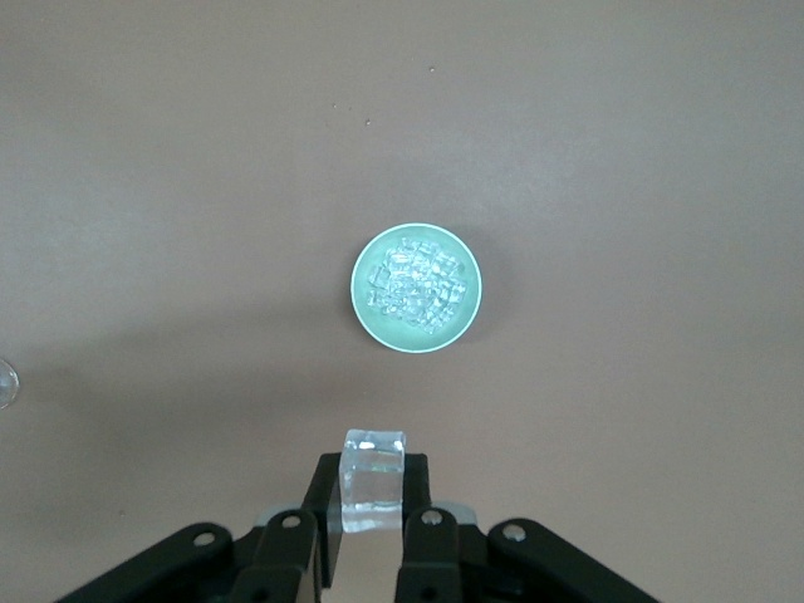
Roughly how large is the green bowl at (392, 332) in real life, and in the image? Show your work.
Actual size ≈ 13.6 cm
Edges: (351, 288), (481, 288)
Apparent size = 481 − 351 = 130 px
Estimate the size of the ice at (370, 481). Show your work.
Actual size ≈ 2.9 cm
Edges: (369, 529), (373, 431)
Apparent size = √((373 − 369)² + (529 − 431)²) = 98 px
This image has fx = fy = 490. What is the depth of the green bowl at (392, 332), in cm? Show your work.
Distance = focal length × actual size ÷ apparent size = 490 × 13.6 ÷ 130 = 51.3 cm
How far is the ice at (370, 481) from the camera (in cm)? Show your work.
Distance = focal length × actual size ÷ apparent size = 490 × 2.9 ÷ 98 = 14.5 cm
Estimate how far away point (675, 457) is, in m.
0.578
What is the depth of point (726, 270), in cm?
54.2
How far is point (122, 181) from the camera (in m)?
0.541
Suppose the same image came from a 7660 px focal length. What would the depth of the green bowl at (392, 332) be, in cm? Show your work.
Distance = focal length × actual size ÷ apparent size = 7660 × 13.6 ÷ 130 = 801.4 cm
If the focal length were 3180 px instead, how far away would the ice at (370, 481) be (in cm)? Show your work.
Distance = focal length × actual size ÷ apparent size = 3180 × 2.9 ÷ 98 = 94.1 cm
